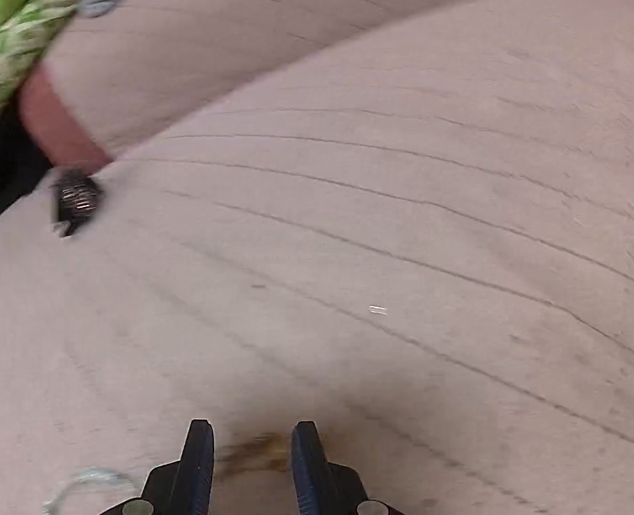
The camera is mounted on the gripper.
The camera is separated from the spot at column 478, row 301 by 157 mm.
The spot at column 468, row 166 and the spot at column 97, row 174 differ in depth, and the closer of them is the spot at column 468, row 166.
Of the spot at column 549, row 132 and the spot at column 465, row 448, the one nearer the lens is the spot at column 465, row 448.
